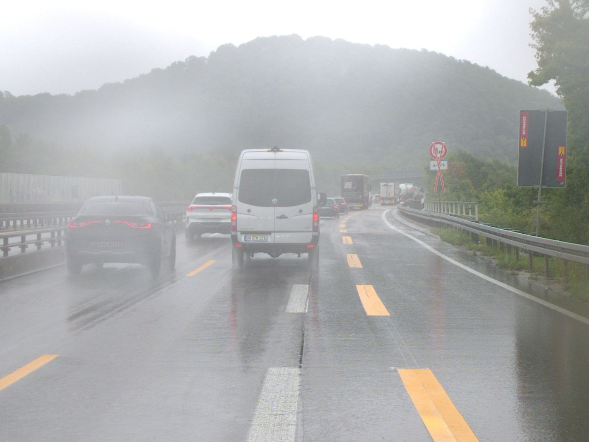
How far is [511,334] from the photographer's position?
175ft

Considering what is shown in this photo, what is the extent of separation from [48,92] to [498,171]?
715 inches

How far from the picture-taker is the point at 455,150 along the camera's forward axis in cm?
5378

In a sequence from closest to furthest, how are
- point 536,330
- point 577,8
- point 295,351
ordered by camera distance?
point 295,351, point 577,8, point 536,330

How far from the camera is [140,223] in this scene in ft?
82.7

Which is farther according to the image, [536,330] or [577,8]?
[536,330]

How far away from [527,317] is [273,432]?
45268 mm

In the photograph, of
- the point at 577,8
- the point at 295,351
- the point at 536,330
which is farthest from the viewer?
the point at 536,330

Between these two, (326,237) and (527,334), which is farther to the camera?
(527,334)

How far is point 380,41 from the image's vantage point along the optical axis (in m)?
53.5

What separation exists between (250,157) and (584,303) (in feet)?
32.1

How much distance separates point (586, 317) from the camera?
17.9 metres

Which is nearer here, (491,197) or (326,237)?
(326,237)

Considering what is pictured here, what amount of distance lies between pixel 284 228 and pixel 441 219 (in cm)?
2579

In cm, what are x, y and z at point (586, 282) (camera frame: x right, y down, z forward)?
(513, 108, 2340)

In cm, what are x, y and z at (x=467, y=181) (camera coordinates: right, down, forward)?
(695, -158, 5371)

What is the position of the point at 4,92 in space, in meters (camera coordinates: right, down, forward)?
(-11.38, -5.02, 52.73)

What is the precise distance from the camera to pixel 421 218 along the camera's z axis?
177 ft

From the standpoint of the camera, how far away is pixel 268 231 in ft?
94.7

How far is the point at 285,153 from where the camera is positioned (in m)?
29.0

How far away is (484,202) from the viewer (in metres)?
50.9

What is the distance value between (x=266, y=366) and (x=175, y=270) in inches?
179

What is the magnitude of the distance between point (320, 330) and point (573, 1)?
627 inches
